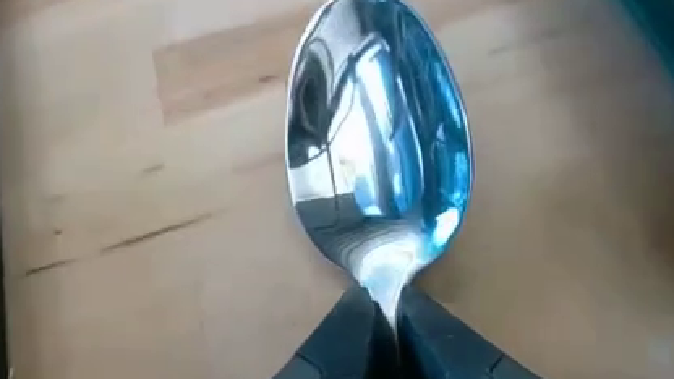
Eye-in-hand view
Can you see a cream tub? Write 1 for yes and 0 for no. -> 0
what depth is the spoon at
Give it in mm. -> Approximately 116 mm
